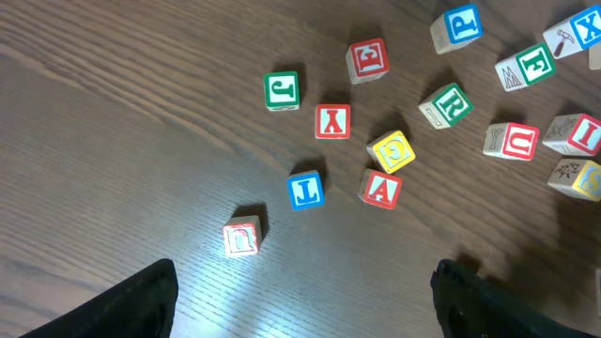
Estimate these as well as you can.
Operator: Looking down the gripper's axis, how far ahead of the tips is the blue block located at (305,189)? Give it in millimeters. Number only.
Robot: 171
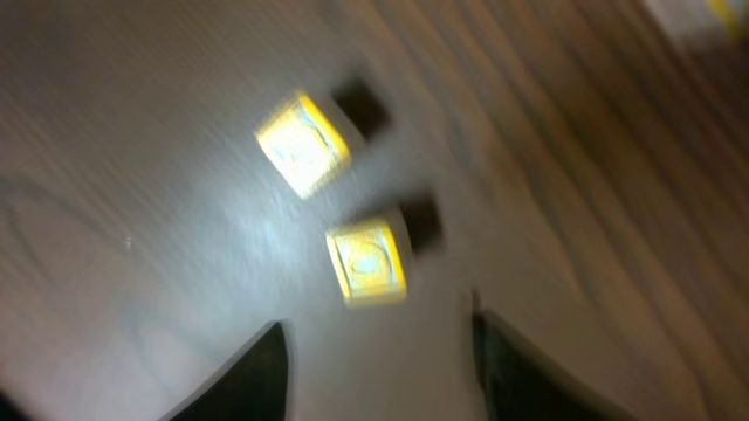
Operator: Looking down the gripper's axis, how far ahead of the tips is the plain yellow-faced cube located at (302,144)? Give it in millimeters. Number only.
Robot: 78
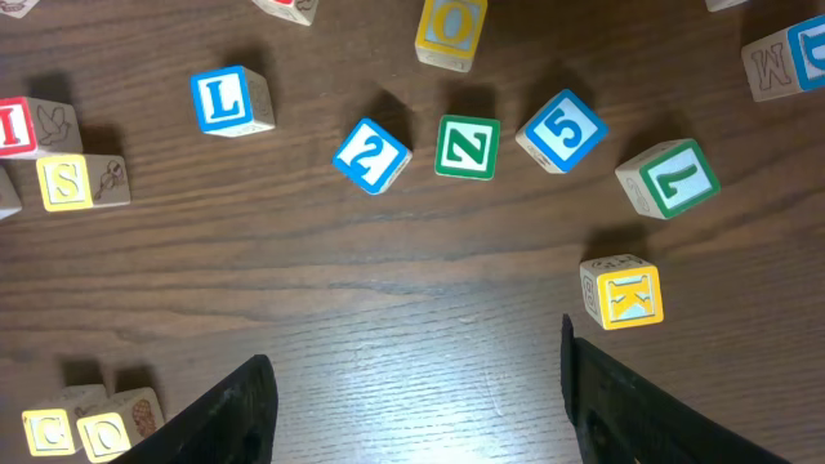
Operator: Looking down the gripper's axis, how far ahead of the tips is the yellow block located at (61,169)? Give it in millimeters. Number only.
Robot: 151
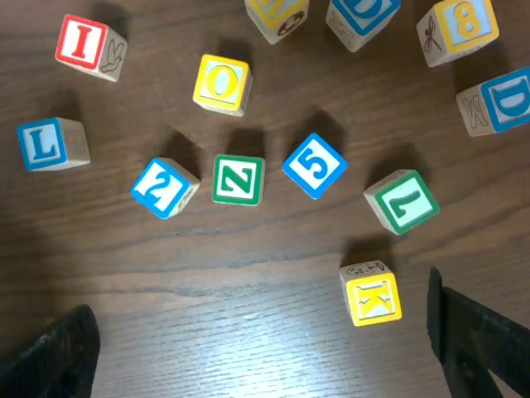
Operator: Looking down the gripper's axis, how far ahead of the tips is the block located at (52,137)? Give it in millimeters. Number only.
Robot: 154
